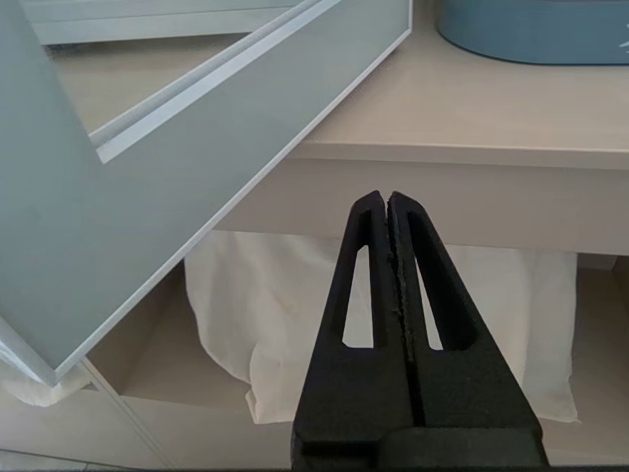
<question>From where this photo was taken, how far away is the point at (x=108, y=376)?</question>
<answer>72.1 centimetres</answer>
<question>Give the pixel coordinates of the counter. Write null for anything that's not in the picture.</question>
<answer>(x=532, y=131)</answer>
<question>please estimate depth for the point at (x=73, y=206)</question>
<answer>17.6 centimetres</answer>
